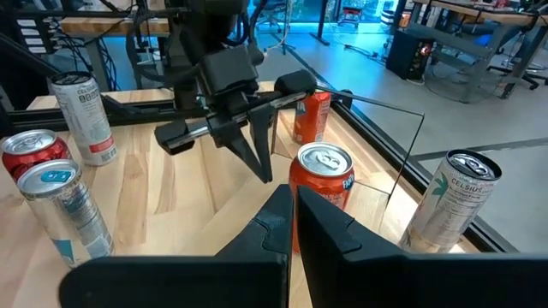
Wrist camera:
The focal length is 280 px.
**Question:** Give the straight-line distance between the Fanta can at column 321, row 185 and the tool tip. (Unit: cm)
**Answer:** 13.9 centimeters

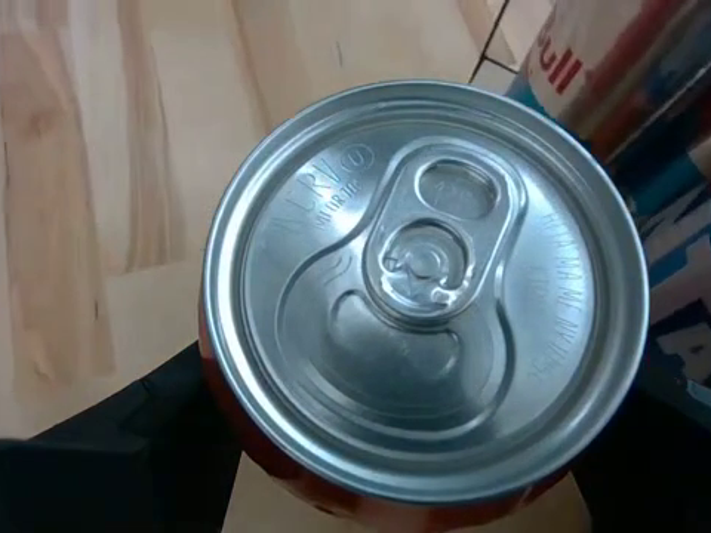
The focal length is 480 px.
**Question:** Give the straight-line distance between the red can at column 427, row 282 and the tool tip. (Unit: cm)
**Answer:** 4.4 centimeters

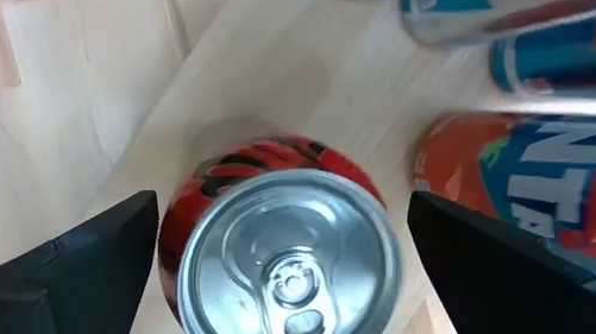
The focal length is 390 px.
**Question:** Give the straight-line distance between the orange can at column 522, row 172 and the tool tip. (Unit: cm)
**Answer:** 9.4 centimeters

